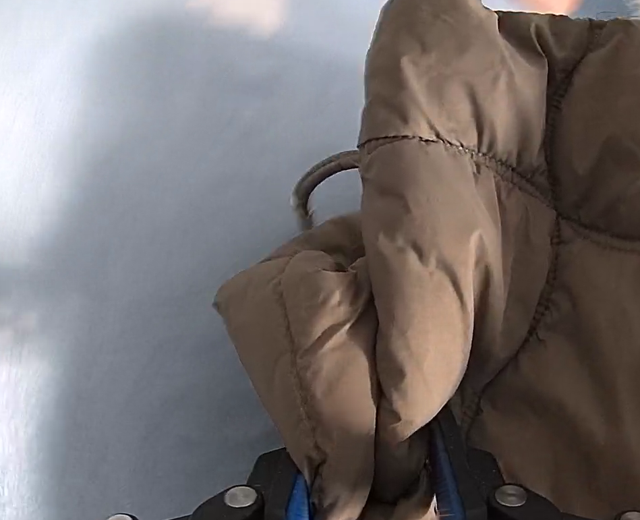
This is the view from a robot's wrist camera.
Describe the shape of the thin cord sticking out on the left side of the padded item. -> A curved loop
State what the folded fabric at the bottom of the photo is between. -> The gripper's two jaws
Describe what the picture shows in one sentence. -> A gripper with black and blue jaws holds a bunched-up part of a brown, quilted, padded fabric item over a smooth grey-blue surface.
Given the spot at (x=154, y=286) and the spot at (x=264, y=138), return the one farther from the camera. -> The spot at (x=264, y=138).
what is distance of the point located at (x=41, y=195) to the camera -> Around 18.1 centimetres.
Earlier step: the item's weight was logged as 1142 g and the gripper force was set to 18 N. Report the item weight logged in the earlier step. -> 1142 g
